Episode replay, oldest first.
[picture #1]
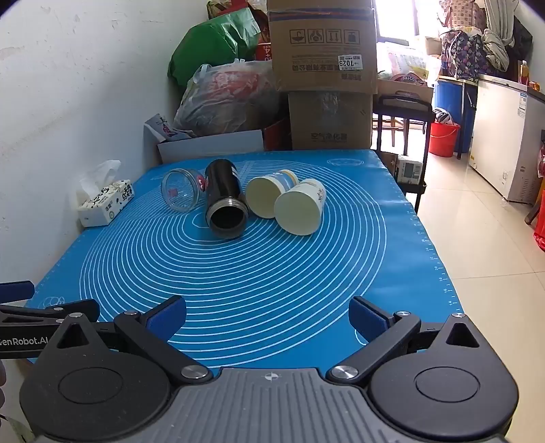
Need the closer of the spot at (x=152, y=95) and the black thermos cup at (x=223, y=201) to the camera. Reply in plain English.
The nearer one is the black thermos cup at (x=223, y=201).
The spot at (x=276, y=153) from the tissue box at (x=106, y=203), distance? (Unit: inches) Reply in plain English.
Around 18.1 inches.
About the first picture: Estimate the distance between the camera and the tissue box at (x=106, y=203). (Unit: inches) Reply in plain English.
About 18.1 inches from the camera.
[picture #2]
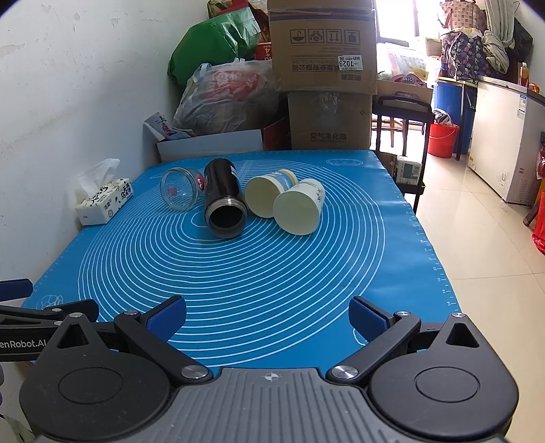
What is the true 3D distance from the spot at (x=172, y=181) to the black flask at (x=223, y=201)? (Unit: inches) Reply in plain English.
roughly 12.8 inches
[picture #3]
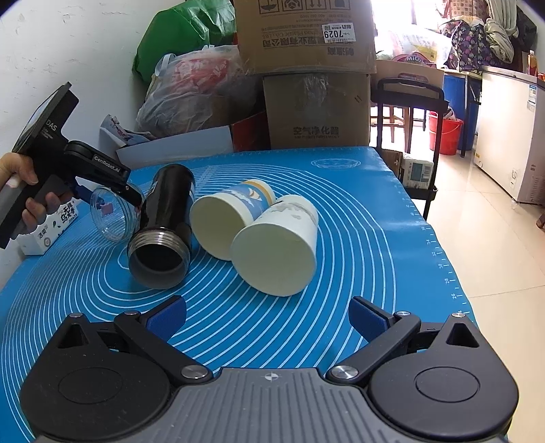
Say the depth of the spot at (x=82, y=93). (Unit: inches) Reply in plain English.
Looks like 17.5 inches.
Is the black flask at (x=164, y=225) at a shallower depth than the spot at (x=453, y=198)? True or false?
True
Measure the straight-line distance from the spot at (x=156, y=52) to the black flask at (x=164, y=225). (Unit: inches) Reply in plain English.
Approximately 27.0 inches.
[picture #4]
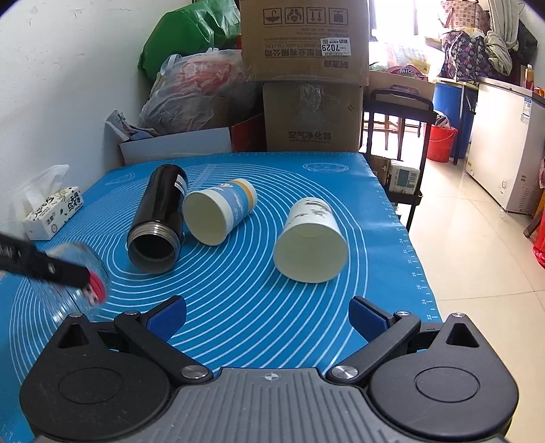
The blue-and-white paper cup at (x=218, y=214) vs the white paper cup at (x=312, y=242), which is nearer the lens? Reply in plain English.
That would be the white paper cup.
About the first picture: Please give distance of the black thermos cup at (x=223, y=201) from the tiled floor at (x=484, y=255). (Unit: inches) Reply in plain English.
Close to 45.2 inches.
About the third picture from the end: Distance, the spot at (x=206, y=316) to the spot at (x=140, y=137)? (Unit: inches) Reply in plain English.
The distance is about 26.6 inches.
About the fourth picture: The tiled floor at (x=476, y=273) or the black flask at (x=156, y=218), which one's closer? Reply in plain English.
That's the black flask.
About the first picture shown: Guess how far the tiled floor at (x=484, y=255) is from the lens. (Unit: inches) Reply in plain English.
33.6 inches, roughly.
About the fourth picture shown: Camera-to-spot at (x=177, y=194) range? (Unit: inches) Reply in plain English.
Somewhere near 12.6 inches.
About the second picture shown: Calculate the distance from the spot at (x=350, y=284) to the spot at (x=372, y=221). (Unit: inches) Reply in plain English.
Roughly 5.6 inches.
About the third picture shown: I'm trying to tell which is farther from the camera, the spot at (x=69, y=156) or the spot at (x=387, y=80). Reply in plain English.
That would be the spot at (x=387, y=80).
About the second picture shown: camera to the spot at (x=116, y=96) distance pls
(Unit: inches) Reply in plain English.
It's 21.1 inches away.
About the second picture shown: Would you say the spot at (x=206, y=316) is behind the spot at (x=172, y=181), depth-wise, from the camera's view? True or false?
False
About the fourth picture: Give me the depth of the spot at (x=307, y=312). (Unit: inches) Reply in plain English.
It's 8.8 inches away.
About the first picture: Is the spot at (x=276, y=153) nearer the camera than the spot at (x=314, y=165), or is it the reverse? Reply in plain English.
The nearer one is the spot at (x=314, y=165).
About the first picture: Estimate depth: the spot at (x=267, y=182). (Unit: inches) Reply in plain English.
Its depth is about 15.1 inches.
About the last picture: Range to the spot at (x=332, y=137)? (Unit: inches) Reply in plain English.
It's 22.9 inches away.
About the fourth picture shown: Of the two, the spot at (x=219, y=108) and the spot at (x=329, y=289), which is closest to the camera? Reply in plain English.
The closer one is the spot at (x=329, y=289).
